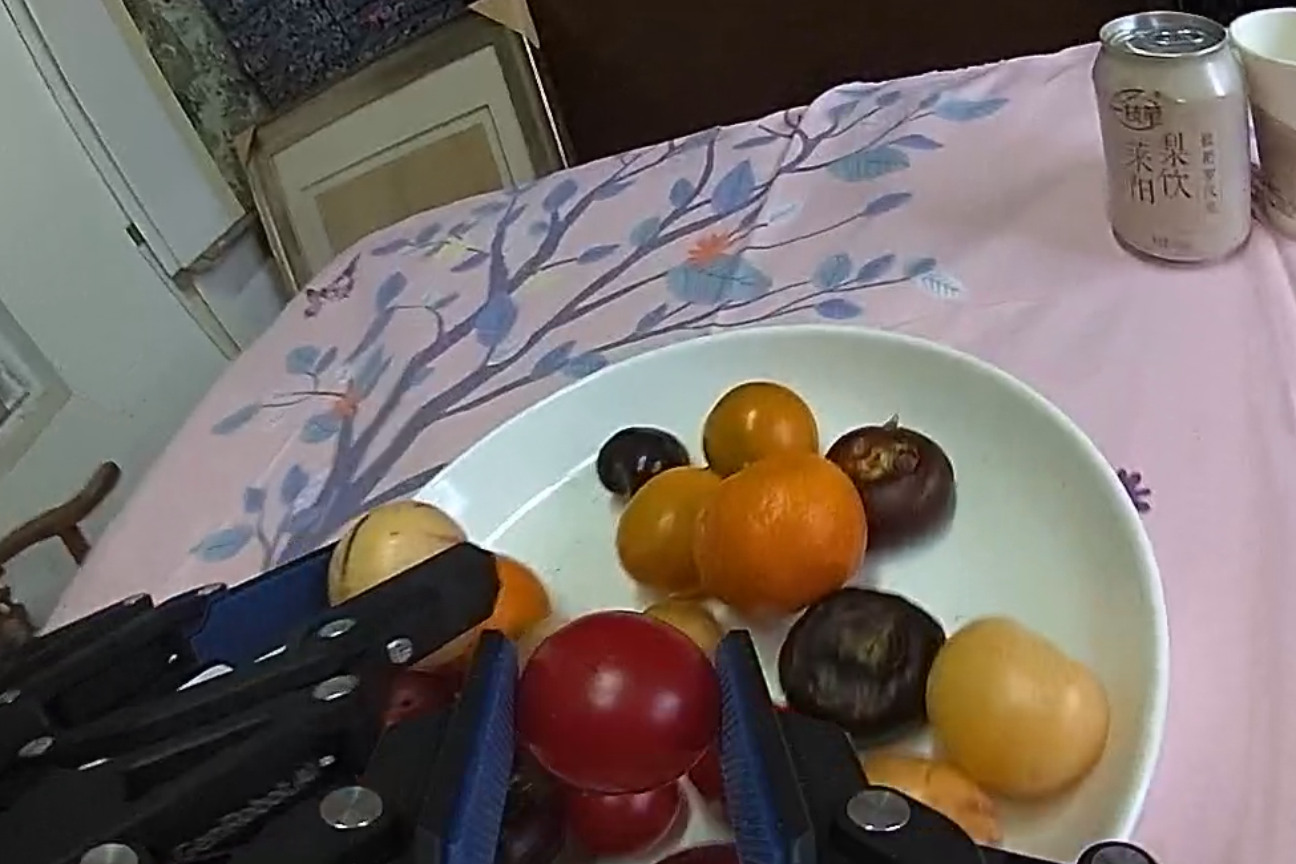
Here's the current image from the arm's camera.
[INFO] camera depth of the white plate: 0.201 metres
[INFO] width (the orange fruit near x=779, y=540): 0.046 metres
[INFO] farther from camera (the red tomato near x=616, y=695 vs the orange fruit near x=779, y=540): the orange fruit
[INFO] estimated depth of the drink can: 0.224 metres
